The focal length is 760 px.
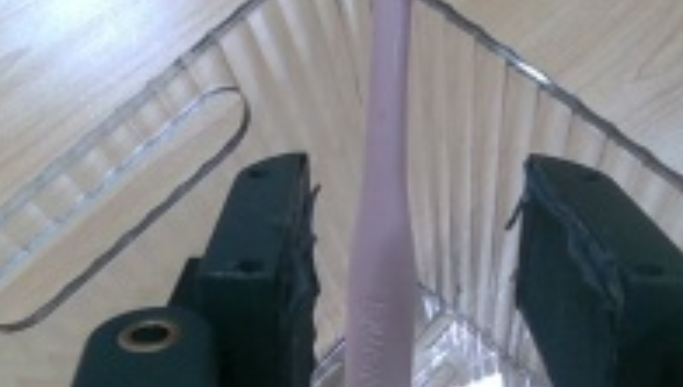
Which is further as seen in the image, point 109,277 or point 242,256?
point 109,277

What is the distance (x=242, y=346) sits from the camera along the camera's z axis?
7.9 centimetres

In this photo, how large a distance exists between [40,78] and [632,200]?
24.3cm

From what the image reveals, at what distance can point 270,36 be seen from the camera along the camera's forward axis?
0.12 m

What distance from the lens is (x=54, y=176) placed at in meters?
0.11

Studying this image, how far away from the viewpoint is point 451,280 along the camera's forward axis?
19.5cm

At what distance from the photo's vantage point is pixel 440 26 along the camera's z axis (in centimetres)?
11.6

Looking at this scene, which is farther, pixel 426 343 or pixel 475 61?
pixel 426 343

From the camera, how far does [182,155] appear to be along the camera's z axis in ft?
0.42

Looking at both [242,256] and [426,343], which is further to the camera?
[426,343]

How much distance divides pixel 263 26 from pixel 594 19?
0.545ft

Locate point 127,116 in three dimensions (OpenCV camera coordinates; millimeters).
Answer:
(-32, -11, 115)

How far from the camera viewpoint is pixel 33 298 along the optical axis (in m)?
0.12

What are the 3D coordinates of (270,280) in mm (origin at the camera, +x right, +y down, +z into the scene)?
(-7, 9, 78)

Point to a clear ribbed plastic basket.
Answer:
(155, 141)

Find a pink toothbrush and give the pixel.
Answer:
(381,245)

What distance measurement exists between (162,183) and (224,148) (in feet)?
0.04

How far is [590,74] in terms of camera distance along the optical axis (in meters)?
0.24

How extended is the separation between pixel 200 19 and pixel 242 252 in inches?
8.65
